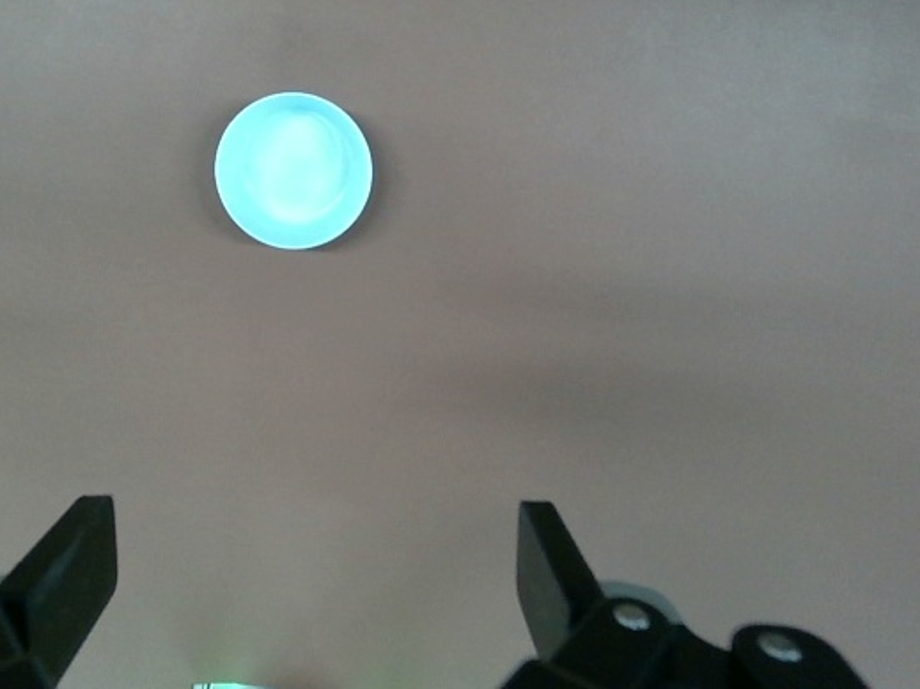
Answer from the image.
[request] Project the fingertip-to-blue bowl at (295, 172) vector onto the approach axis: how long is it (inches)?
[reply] Moving straight along its axis, the tool tip reaches the level of the blue bowl at (295, 172) after 16.3 inches.
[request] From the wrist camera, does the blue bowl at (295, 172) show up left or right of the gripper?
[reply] In the photo, the blue bowl at (295, 172) is found to the left of the gripper.
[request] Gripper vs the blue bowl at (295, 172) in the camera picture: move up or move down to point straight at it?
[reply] In the camera picture, the vertical way to aim at the blue bowl at (295, 172) is up.
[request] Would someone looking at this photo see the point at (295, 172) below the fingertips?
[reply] No.
